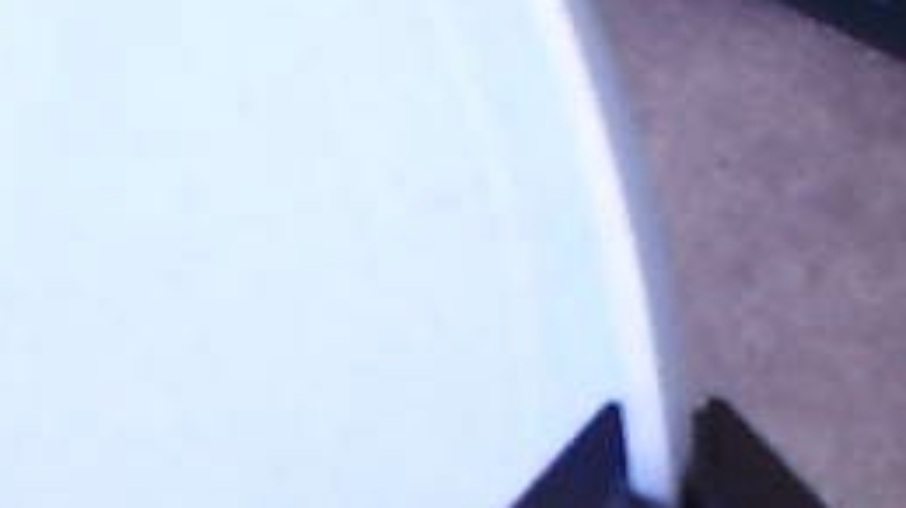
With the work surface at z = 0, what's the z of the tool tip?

18.1 cm

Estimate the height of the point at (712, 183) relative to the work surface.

0.0 cm

